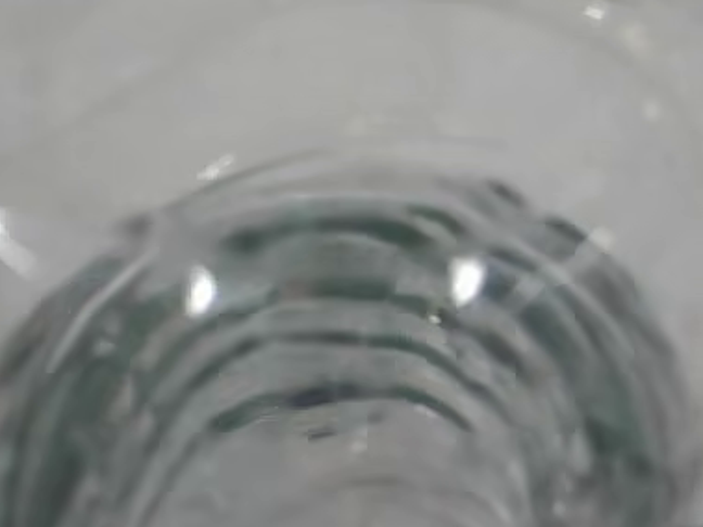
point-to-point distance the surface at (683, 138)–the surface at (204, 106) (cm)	18
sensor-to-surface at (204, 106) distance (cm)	35
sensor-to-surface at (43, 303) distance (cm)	26
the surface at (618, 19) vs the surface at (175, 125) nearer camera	surface at (175, 125)
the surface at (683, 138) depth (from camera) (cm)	34
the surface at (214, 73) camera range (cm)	37
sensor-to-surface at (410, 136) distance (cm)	34
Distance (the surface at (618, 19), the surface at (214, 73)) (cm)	18
